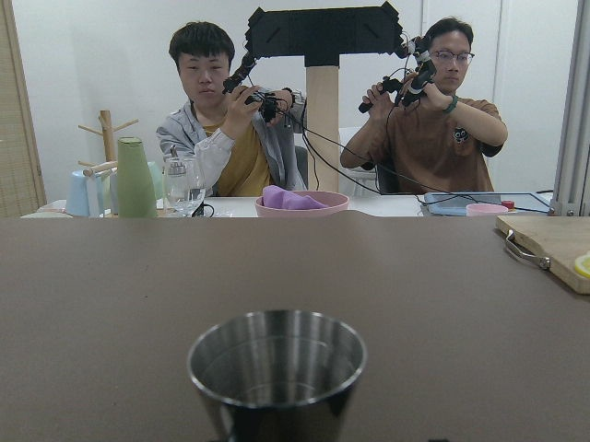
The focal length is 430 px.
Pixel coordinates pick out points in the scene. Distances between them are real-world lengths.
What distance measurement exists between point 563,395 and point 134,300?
361 millimetres

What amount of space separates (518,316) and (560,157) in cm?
39.1

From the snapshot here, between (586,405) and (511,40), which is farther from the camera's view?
(511,40)

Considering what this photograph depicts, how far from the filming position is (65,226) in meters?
0.705

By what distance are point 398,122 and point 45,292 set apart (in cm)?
139.9

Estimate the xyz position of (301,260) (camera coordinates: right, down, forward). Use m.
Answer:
(0.008, 0.045, 0.520)

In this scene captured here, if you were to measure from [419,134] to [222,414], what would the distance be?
160.1 cm

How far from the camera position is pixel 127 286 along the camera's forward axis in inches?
17.81

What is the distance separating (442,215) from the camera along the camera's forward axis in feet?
3.416

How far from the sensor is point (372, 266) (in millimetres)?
493

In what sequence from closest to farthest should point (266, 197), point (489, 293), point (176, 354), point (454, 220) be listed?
point (176, 354)
point (489, 293)
point (454, 220)
point (266, 197)

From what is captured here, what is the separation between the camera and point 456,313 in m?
0.377

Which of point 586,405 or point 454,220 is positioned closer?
point 586,405

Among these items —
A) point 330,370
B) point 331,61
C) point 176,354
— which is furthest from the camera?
point 331,61

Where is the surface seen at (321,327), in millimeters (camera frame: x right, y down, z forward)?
(8, 32, 133)

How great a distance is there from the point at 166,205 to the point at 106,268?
1.187ft

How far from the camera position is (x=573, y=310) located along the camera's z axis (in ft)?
1.228

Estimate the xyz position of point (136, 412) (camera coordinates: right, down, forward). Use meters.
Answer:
(-0.098, 0.117, 0.263)

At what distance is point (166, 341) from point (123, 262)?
0.215m

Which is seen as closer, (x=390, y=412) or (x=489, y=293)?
(x=390, y=412)

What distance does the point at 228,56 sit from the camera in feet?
4.220

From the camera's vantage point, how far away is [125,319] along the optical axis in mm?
383

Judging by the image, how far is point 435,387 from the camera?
279 mm
